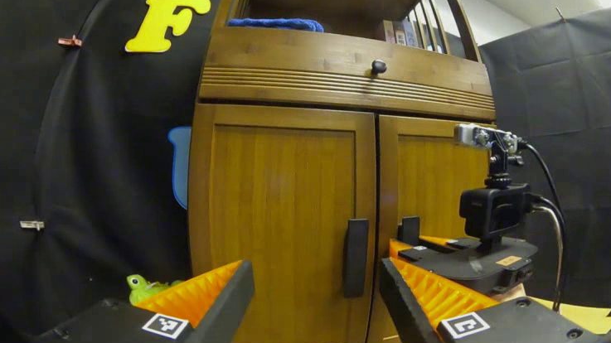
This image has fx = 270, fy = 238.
**Say the depth of the spot at (x=230, y=150). (Unit: m) Round it. Just the number.**
0.37

**Looking at this photo, what's the depth of the spot at (x=118, y=3)? (Unit: m) Round it. Just the number.**
0.67

**Is it the spot at (x=456, y=220) or the spot at (x=201, y=272) that's closer to the camera?**
spot at (x=201, y=272)

**Calculate the distance from the spot at (x=230, y=150) to the spot at (x=242, y=119). (Unit: m) Round it. Just the number.**
0.05

**How much distance lies between the spot at (x=118, y=3) and the spot at (x=295, y=26), point to point? (Unit: m) Round it. Just the number.**
0.93

**Find the depth of the spot at (x=322, y=57). (Unit: m) Round it. Just the number.**
0.39

